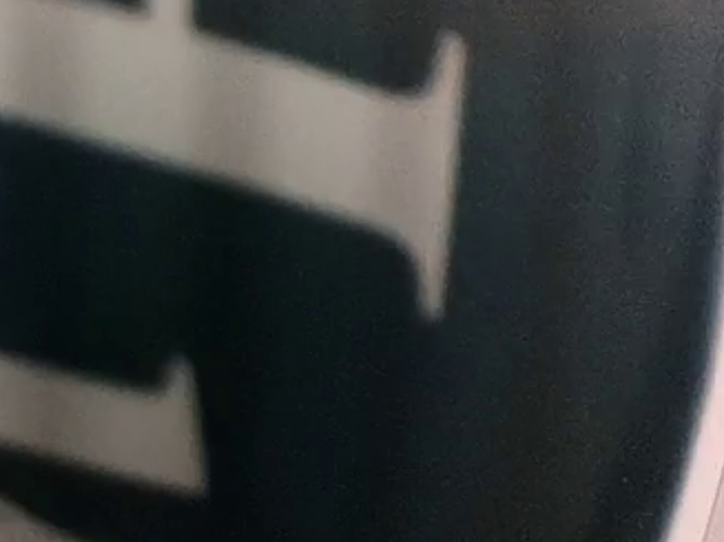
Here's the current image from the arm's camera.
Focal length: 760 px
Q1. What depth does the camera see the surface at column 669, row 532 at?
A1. 41.5 centimeters.

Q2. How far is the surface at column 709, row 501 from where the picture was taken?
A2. Maybe 41.6 centimeters.

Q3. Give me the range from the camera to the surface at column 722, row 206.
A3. 39.2 centimeters or so.

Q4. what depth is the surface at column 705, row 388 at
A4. Somewhere near 40.5 centimeters.

